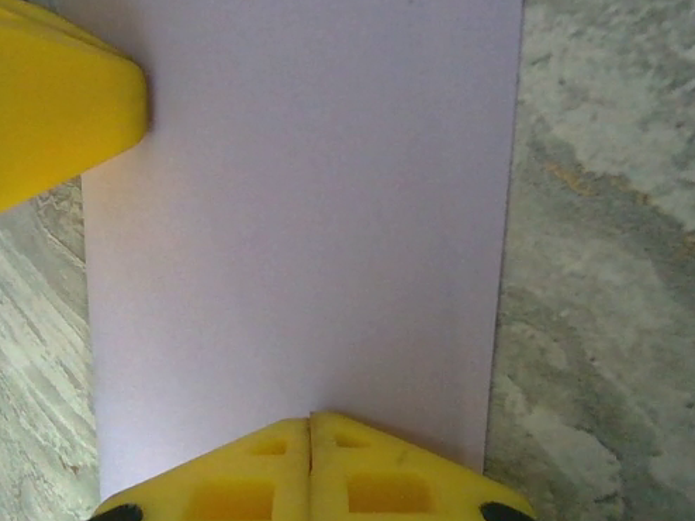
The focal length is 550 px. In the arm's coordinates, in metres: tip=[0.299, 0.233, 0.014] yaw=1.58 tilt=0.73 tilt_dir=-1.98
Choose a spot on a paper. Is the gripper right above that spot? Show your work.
Paper: pixel (293, 242)
Spot straight below the gripper: (321, 437)
Offset right in the image ≈ -0.004 m
Offset up in the image ≈ 0.034 m
Image right, in the arm's axes = (cos(yaw), sin(yaw)) = (cos(1.58), sin(1.58)) = (-0.009, 1.000)
Image up, in the arm's axes = (-sin(yaw), cos(yaw)) = (-1.000, -0.009)
Move = offset right * image right + offset up * image up = -0.004 * (-0.009, 1.000) + 0.034 * (-1.000, -0.009) = (-0.034, -0.004) m
New position = tip + move = (0.299, 0.233) + (-0.034, -0.004) = (0.265, 0.229) m
Distance to move = sqrt((-0.034)^2 + (-0.004)^2) = 0.034 m
Lined up (within 0.02 m)? 0.034 >= 0.02, so no
